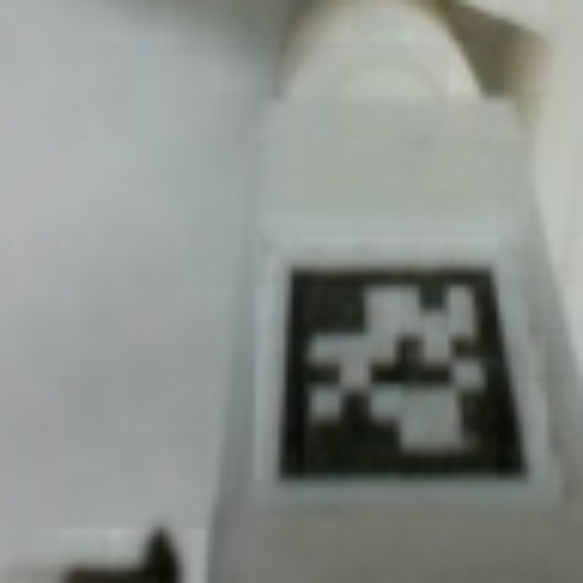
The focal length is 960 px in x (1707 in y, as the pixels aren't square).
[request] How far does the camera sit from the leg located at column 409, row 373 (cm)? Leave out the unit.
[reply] 7.7
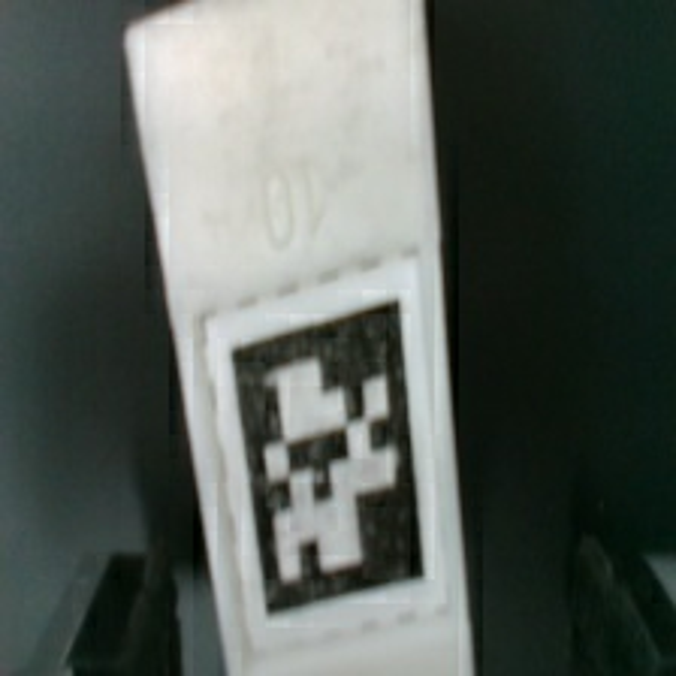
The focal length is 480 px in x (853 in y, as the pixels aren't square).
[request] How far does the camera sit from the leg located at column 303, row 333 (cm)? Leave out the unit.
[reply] 5.4
